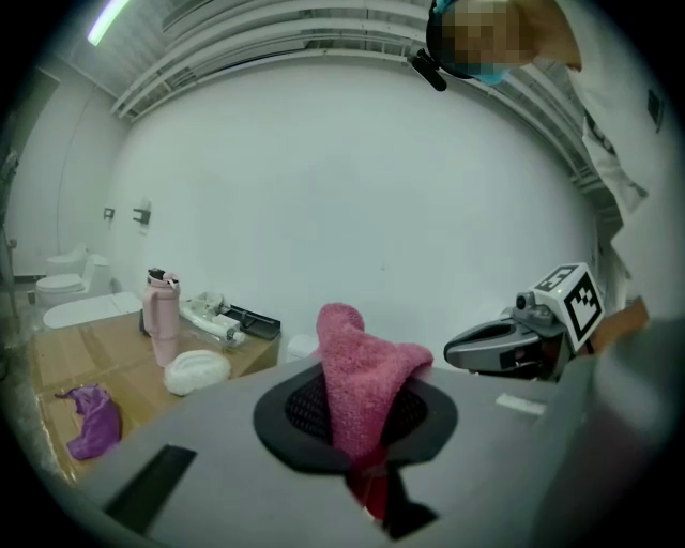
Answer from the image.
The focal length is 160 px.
Say the depth of the spot at (353,274).

About 688 mm.

I'd like the distance from the camera to the spot at (244,234).

About 691 mm.

Could you work out the distance between the spot at (443,147) and the spot at (344,208)?

About 664 mm.

Is the spot at (323,188) less than 1200 mm away from where the picture was taken? (Y/N)

Y.

Give an estimate of the distance between the spot at (292,137) and the spot at (430,147).

About 719 mm.

distance camera the spot at (344,208)

About 676 mm.

distance from camera to the spot at (443,147)?

About 651 mm.

